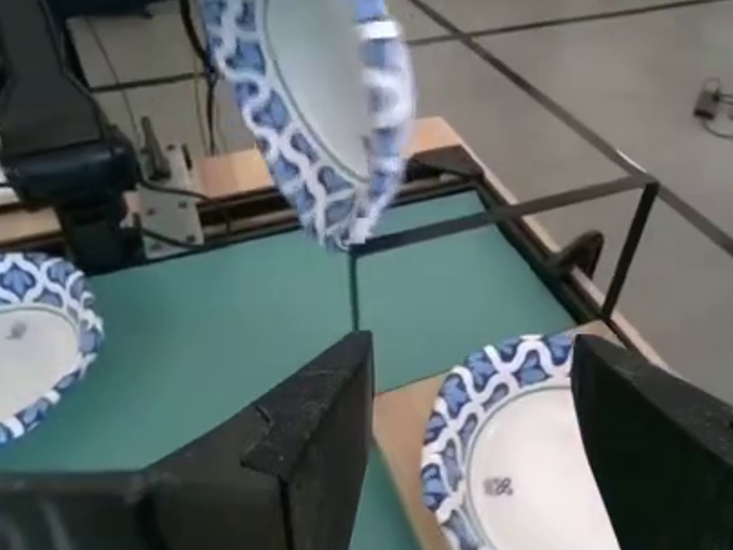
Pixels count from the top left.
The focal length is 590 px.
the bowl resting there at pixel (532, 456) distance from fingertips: 28 centimeters.
